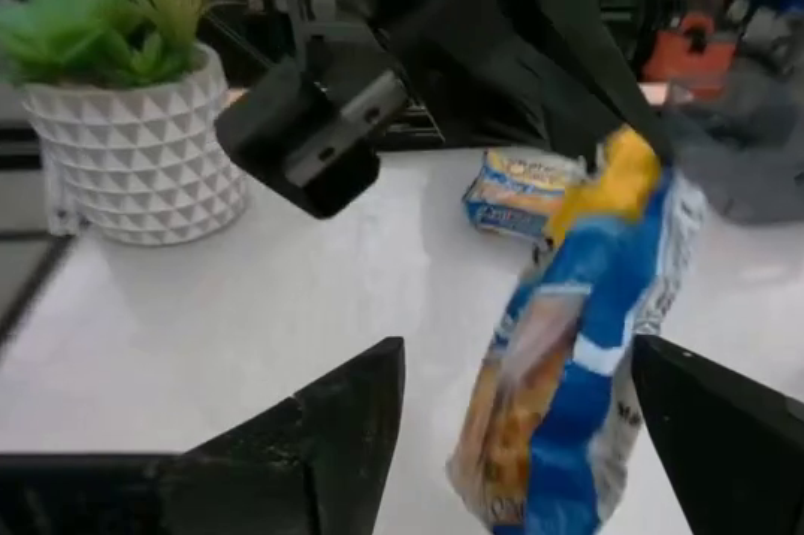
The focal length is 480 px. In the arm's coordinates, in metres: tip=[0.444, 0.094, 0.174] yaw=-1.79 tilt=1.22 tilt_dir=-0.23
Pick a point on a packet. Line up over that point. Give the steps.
Packet: pixel (567, 359)
Where the gripper would land: (517, 355)
Offset right in the image ≈ 0.009 m
Offset up in the image ≈ -0.005 m
Image right, in the arm's axes = (cos(yaw), sin(yaw)) = (cos(-1.79), sin(-1.79)) = (-0.217, -0.976)
Image up, in the arm's axes = (-sin(yaw), cos(yaw)) = (0.976, -0.217)
Move = offset right × image right + offset up × image up = 0.009 × (-0.217, -0.976) + (-0.005) × (0.976, -0.217) = (-0.007, -0.008) m
Target = tip + move = (0.444, 0.094) + (-0.007, -0.008) = (0.437, 0.086) m
Distance to move = √((-0.007)² + (-0.008)²) = 0.011 m
Already lined up (within 0.02 m)? 0.011 < 0.02, so yes
